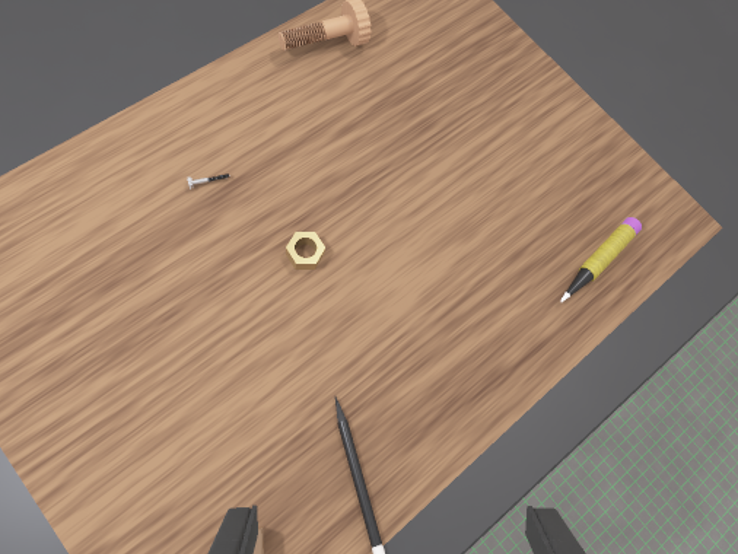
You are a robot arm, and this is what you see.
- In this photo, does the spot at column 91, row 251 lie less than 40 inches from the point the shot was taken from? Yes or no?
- yes
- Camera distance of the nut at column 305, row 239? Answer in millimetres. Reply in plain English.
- From the viewpoint of this photo, the nut at column 305, row 239 is 481 millimetres away.
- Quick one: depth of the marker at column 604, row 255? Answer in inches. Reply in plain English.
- The depth of the marker at column 604, row 255 is 20.0 inches.
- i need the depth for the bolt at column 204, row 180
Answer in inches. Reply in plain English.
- The bolt at column 204, row 180 has a depth from the camera of 19.2 inches.
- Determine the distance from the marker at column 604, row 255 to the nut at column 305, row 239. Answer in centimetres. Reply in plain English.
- A string stretched from the marker at column 604, row 255 to the nut at column 305, row 239 would measure 23.8 centimetres.
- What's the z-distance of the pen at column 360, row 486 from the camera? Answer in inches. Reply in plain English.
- The depth of the pen at column 360, row 486 is 16.9 inches.
